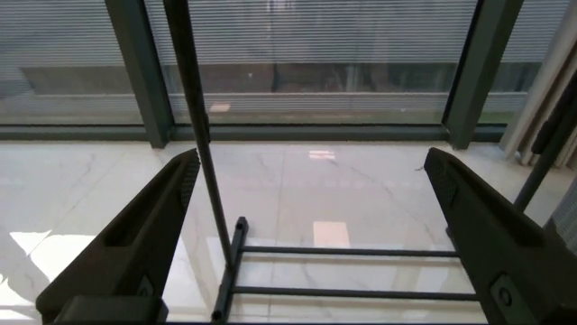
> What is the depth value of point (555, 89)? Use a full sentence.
From the lens, point (555, 89) is about 1136 mm away.
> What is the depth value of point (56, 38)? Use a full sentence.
From the lens, point (56, 38) is about 1346 mm away.
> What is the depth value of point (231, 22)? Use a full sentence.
From the lens, point (231, 22) is about 1293 mm away.
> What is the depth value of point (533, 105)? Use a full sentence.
From the lens, point (533, 105) is about 1184 mm away.
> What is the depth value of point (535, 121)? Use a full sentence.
From the lens, point (535, 121) is about 1214 mm away.
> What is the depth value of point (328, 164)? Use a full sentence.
From the lens, point (328, 164) is about 1350 mm away.
